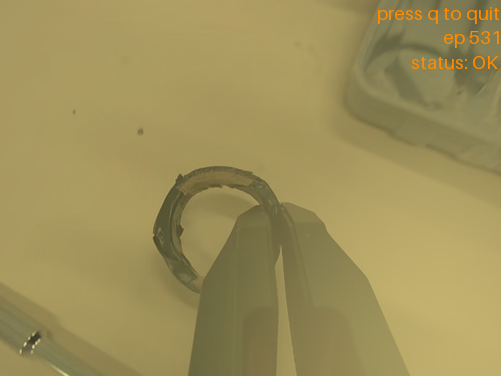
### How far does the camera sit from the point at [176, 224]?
10 cm.

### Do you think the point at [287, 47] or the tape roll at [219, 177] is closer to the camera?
The tape roll at [219, 177].

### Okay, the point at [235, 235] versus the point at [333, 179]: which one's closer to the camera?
The point at [235, 235].

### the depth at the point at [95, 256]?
11 cm.

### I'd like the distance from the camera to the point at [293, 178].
12 cm.

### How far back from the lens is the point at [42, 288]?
11 cm.

